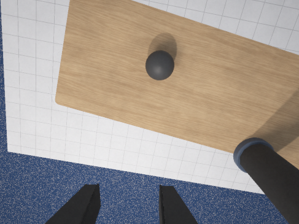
The distance from the fingertips to the ball is thirty centimetres.
